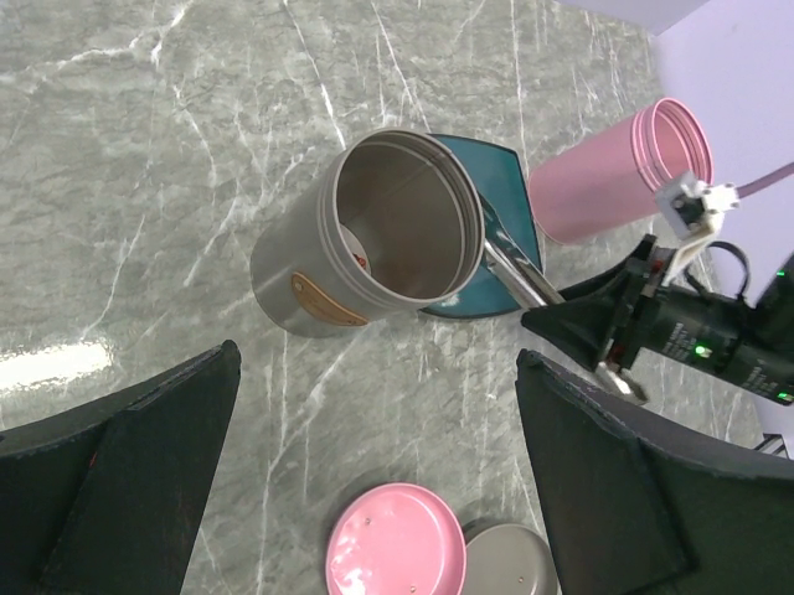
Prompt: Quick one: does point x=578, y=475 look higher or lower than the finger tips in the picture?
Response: lower

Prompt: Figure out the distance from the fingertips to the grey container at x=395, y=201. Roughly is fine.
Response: 23 cm

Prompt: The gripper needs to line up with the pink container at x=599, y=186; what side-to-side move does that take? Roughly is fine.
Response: 21 cm right

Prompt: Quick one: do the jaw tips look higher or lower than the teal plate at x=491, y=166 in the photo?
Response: lower

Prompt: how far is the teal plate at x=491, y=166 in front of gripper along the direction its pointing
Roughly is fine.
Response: 36 cm

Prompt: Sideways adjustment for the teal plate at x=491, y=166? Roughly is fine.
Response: 10 cm right

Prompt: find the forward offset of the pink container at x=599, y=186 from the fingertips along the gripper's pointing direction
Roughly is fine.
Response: 33 cm

